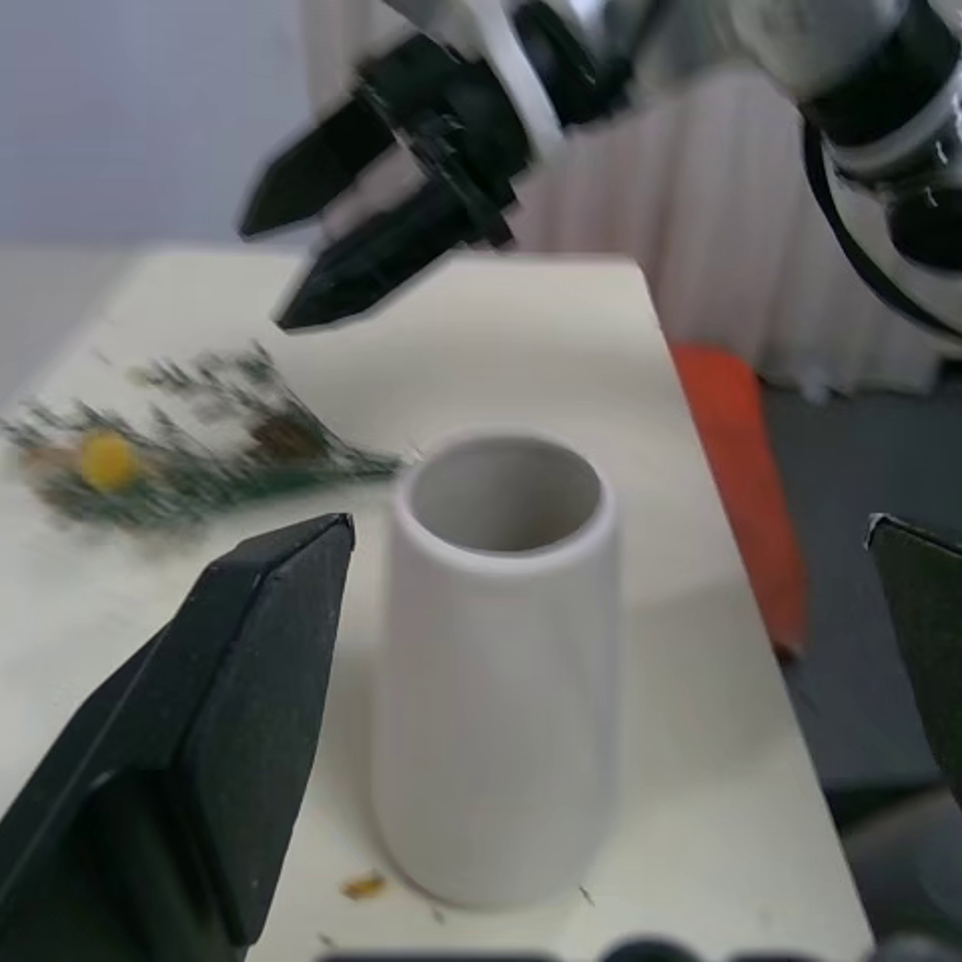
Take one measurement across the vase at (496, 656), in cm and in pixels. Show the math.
Physical size ≈ 14.1 cm
Edge pixels: (496, 429), (496, 906)
Size in pixels = 906 − 429 = 477 px
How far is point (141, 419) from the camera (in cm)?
43.6
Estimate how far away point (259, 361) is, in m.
0.488
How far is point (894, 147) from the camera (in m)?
0.292
